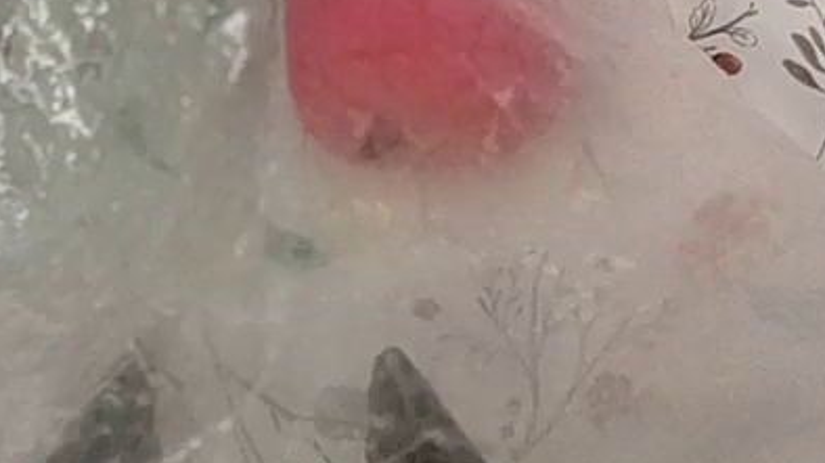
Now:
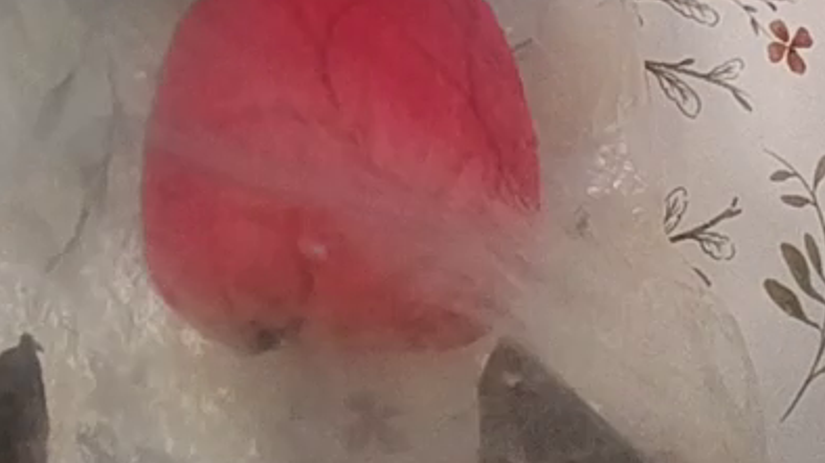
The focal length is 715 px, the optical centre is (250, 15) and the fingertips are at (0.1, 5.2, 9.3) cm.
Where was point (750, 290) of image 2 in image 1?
[772, 67]
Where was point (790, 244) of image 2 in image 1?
[798, 33]
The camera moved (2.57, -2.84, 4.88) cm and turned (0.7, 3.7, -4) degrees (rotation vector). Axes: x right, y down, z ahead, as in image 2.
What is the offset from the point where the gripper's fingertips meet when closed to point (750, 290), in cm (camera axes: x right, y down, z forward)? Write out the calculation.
Same point in image 1: (772, 67)
Lens distortion: too large to triangulate
Estimated depth ≈ 10.6 cm
Right of the camera ≈ 9.5 cm
Down from the camera ≈ 5.2 cm
From the fingertips = (right, down, depth) - fingertips = (9.5, 5.2, 10.6) - (0.1, 5.2, 9.3) = (9.4, 0.0, 1.3) cm
If I closed now, would that point be between the fingertips? no
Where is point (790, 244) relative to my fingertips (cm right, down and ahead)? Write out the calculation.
Same point in image 1: (798, 33)
Lens distortion: too large to triangulate
Estimated depth ≈ 10.6 cm
Right of the camera ≈ 10.4 cm
Down from the camera ≈ 4.4 cm
From the fingertips = (right, down, depth) - fingertips = (10.4, 4.4, 10.6) - (0.1, 5.2, 9.3) = (10.3, -0.8, 1.3) cm
If I closed now, would that point be between the fingertips? no
